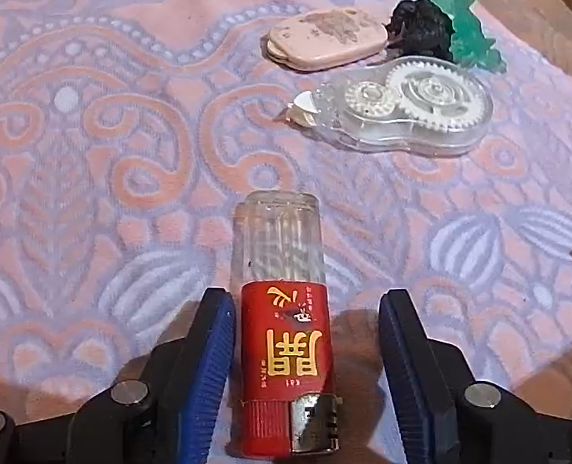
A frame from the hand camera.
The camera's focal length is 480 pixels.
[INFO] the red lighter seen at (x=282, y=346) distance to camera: 4.4 inches
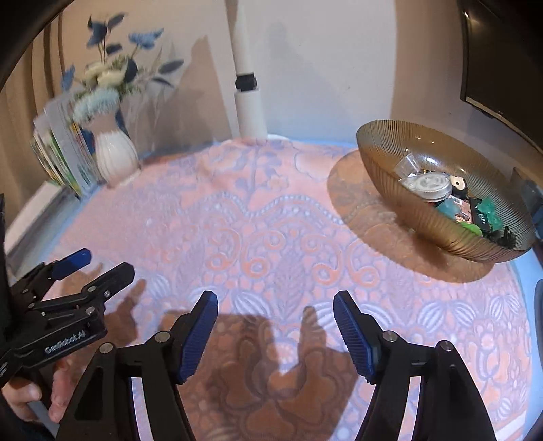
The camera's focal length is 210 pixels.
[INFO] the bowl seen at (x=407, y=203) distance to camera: 5.5 inches
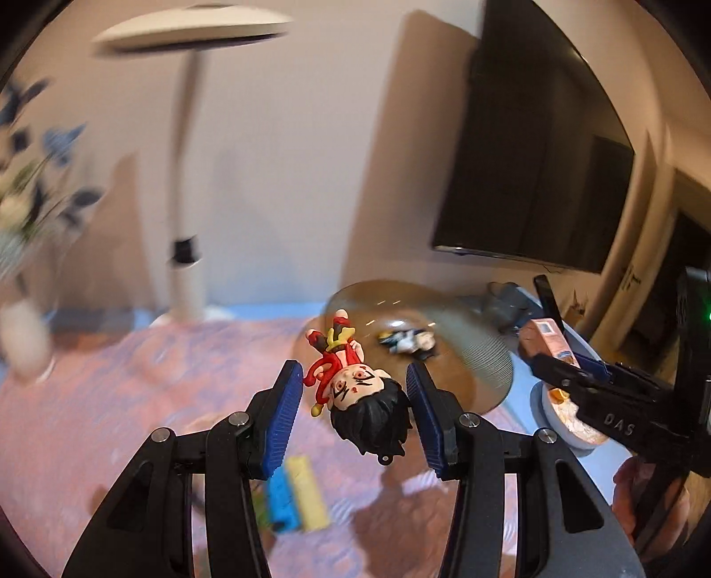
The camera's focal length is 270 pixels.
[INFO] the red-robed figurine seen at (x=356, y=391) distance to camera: 4.0 inches
